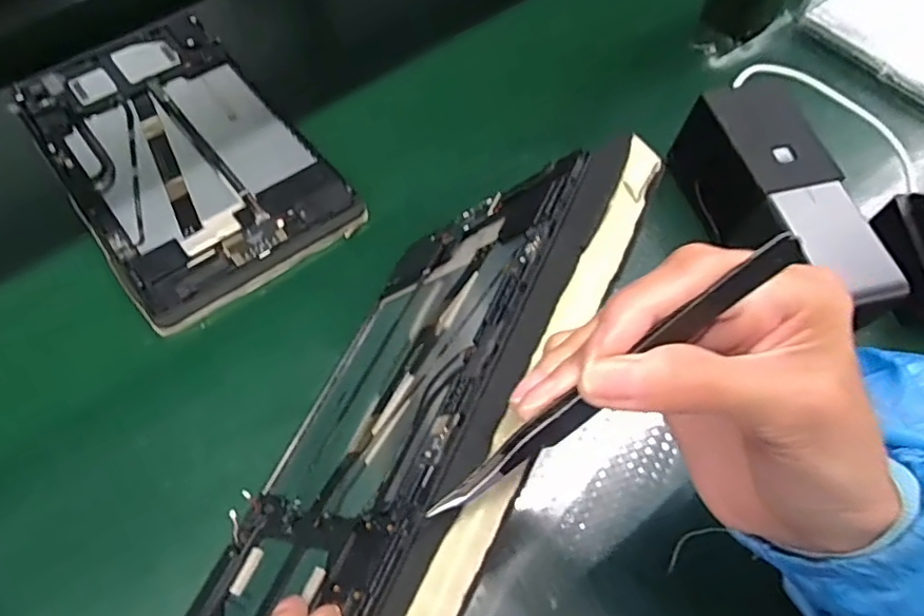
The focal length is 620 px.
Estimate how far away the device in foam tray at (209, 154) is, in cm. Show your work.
Edge pixels: (113, 41), (264, 286)
True size parallel to the image plane ≈ 20.4 cm
Apparent size = sqrt((264 - 113)^2 + (286 - 41)^2) = 288 px
Depth = focal length * true size / apparent size = 620 * 20.4 / 288 = 43.9 cm
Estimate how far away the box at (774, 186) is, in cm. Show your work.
Edge pixels: (708, 91), (858, 324)
True size parallel to the image plane ≈ 17.2 cm
Apparent size = sqrt((858 - 708)^2 + (324 - 91)^2) = 277 px
Depth = focal length * true size / apparent size = 620 * 17.2 / 277 = 38.5 cm
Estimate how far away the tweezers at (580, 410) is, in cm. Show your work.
Edge pixels: (426, 516), (799, 240)
True size parallel to the image plane ≈ 12.5 cm
Apparent size = sqrt((799 - 426)^2 + (516 - 240)^2) = 464 px
Depth = focal length * true size / apparent size = 620 * 12.5 / 464 = 16.7 cm
